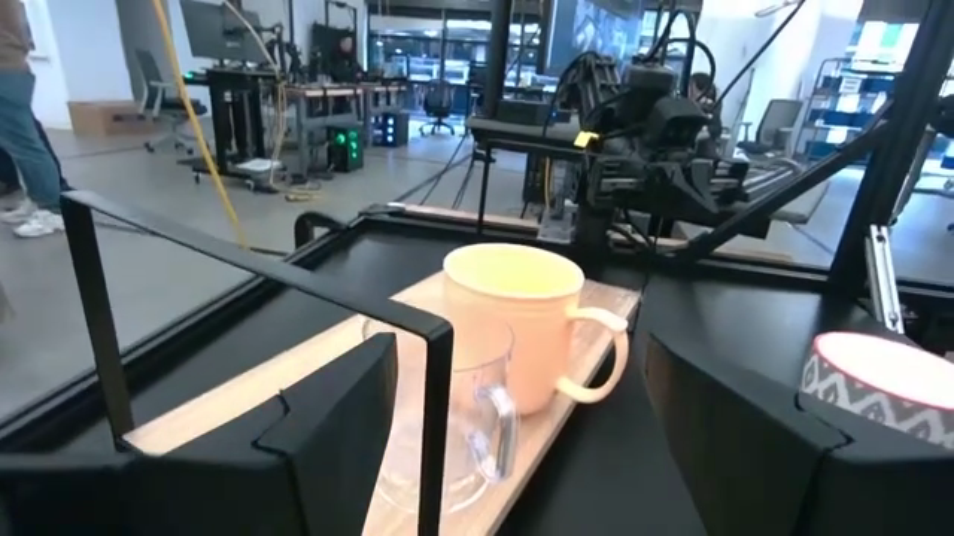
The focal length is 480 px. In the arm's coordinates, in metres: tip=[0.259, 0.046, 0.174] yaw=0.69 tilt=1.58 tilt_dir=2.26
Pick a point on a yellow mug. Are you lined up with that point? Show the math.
Yellow mug: pixel (512, 268)
Spot straight below the gripper: below the picture
Error right in the picture ≈ 0.014 m
Error up in the picture ≈ 0.212 m
Picture right, in the arm's axes = (cos(yaw), sin(yaw)) = (cos(0.69), sin(0.69)) = (0.771, 0.637)
Picture up, in the arm's axes = (-sin(yaw), cos(yaw)) = (-0.637, 0.771)
Move = error right · picture right + error up · picture up = 0.014 · (0.771, 0.637) + 0.212 · (-0.637, 0.771) = (-0.124, 0.172) m
New position = tip + move = (0.259, 0.046) + (-0.124, 0.172) = (0.135, 0.218) m
Length of the move = √((-0.124)² + 0.172²) = 0.212 m
Lined up (within 0.02 m)? 0.212 ≥ 0.02, so no
